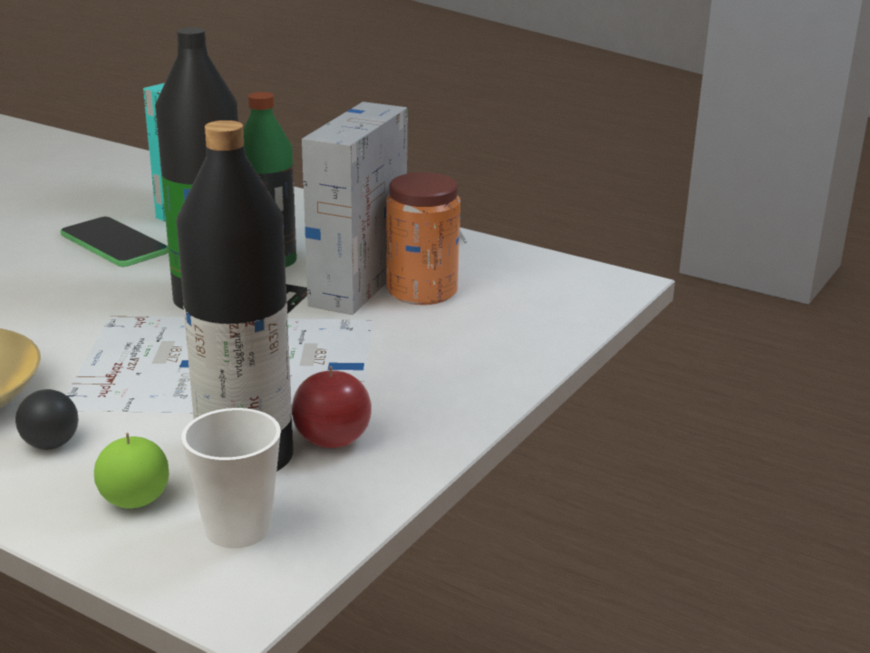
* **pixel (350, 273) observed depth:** 133 cm
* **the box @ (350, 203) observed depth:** 129 cm
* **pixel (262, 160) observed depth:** 139 cm
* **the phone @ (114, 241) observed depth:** 151 cm
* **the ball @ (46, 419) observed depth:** 105 cm
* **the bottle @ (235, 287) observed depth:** 96 cm
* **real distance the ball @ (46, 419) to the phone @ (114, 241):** 50 cm
